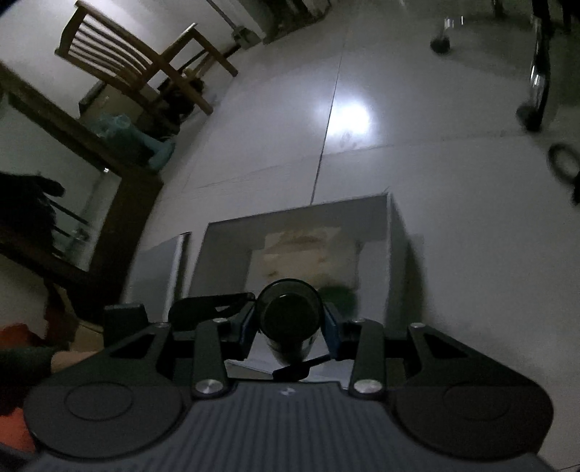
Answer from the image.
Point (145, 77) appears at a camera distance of 98.4 cm.
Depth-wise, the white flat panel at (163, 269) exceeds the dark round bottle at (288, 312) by 59.2 cm.
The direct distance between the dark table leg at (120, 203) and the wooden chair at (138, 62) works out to 71.5 cm.
